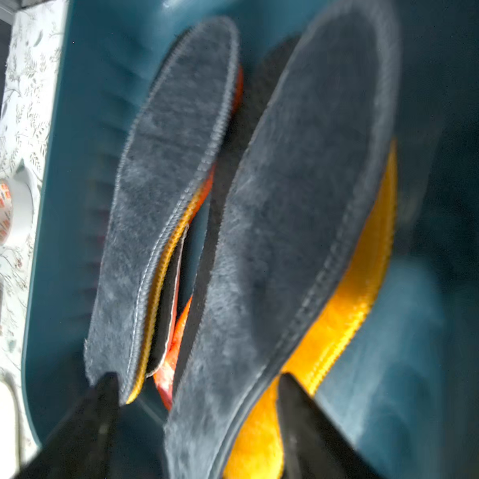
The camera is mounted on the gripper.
[request] Left or right of the gripper: the dark grey insole near (297, 207)?
[reply] Right.
[request] How far must the jaws travel forward to reach the level of the dark grey insole near (297, 207)?
[reply] Approx. 0.036 metres.
[request] Which direction, up or down in its own view, must the hand go to point right at the dark grey insole near (297, 207)?
[reply] Up.
